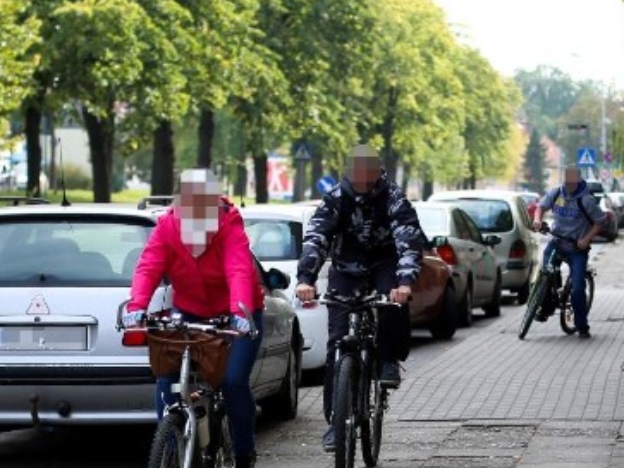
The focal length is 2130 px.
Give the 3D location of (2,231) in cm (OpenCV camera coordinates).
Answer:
(-175, -1, 1198)

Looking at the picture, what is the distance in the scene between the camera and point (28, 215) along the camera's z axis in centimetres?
1197

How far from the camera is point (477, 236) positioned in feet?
85.2

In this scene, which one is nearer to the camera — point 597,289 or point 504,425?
point 504,425

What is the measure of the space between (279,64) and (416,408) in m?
46.2

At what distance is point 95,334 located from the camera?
1132cm

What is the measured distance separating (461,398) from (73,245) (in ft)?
14.3

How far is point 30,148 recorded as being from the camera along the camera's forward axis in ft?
173

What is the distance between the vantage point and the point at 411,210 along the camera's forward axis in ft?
36.2

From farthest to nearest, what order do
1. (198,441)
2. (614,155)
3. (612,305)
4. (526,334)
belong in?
1. (614,155)
2. (612,305)
3. (526,334)
4. (198,441)

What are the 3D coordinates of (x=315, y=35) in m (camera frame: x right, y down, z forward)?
(0.10, -5.68, 60.96)

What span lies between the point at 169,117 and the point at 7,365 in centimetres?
4083

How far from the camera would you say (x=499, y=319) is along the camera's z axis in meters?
27.1

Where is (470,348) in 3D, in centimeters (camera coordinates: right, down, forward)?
(154, 111, 2086)

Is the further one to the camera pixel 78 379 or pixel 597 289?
pixel 597 289

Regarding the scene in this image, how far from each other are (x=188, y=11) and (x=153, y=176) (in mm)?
7078

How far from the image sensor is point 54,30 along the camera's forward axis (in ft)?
158

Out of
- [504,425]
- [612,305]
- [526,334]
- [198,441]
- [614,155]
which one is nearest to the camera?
[198,441]

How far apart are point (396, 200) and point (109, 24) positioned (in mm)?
36763

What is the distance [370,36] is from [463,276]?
1536 inches

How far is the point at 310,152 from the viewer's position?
62041 millimetres

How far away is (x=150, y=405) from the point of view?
11300 millimetres
